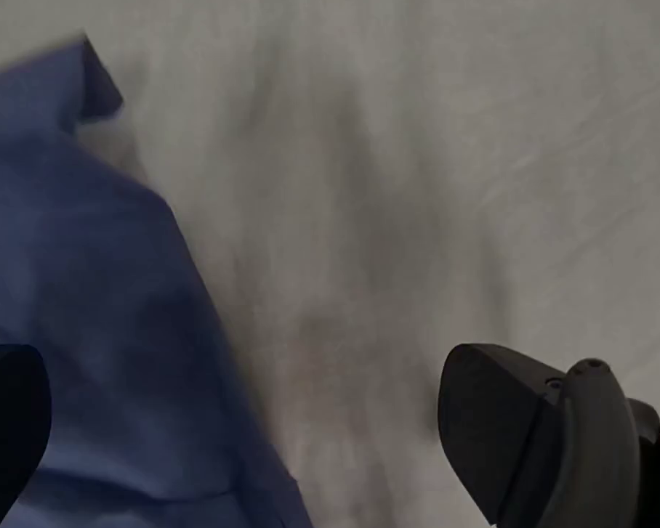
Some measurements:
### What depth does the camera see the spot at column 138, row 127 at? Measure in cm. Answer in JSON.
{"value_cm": 12.7}

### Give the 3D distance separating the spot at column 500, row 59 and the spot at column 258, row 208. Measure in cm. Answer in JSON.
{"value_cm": 11.9}

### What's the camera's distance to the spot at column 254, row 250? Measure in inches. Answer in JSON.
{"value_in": 4.7}

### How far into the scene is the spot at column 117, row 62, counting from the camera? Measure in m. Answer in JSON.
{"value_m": 0.136}

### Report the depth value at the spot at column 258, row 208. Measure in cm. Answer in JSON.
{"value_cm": 12.3}

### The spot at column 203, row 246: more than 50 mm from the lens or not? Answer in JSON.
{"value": true}

